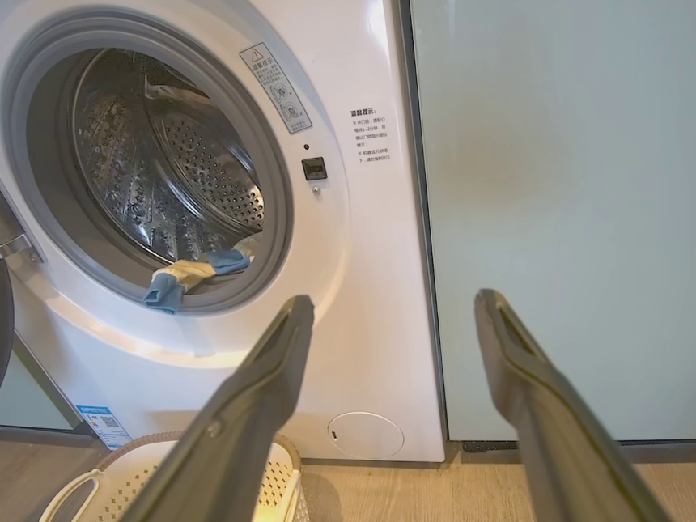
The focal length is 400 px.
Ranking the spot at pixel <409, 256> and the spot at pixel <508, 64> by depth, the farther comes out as the spot at pixel <409, 256>.
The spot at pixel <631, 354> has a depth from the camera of 40.2 centimeters.
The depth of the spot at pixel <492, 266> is 38.4 centimeters.
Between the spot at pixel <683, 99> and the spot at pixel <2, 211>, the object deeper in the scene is the spot at pixel <2, 211>.
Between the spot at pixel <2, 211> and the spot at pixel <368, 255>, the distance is 43.8 centimeters.
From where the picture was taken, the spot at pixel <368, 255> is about 40.9 centimeters away.
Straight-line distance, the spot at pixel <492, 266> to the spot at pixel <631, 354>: 19.4 centimeters.
